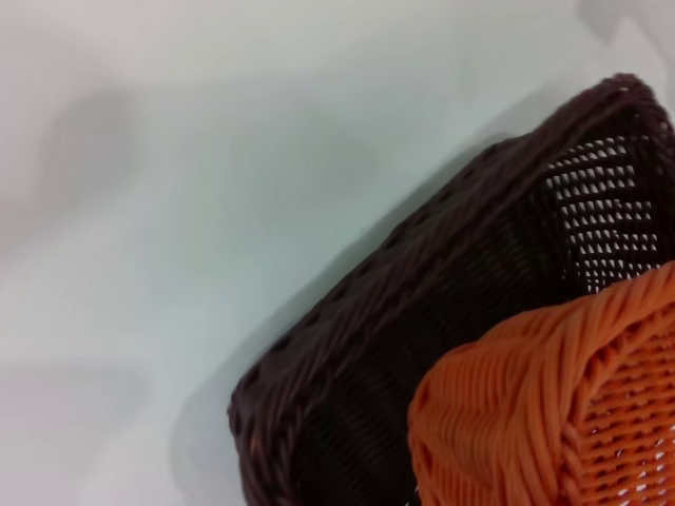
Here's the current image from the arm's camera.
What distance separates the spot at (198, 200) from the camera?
From the viewpoint of this photo, the spot at (198, 200) is 296 millimeters away.

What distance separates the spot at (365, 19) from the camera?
From the viewpoint of this photo, the spot at (365, 19) is 340 millimeters away.

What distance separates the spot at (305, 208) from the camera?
From the viewpoint of this photo, the spot at (305, 208) is 330 millimeters away.

